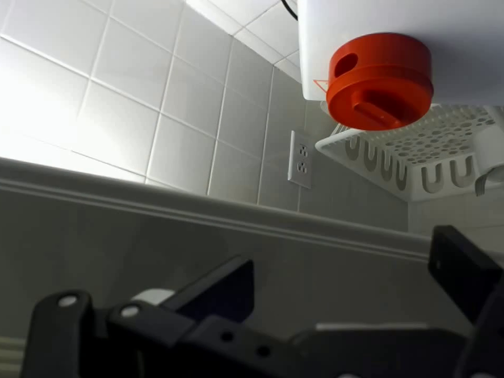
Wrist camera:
To grasp the red round plastic container, what opening width is needed? A rough figure will do.
112 mm.

Depth reading at the red round plastic container? A rough figure will do.
410 mm.

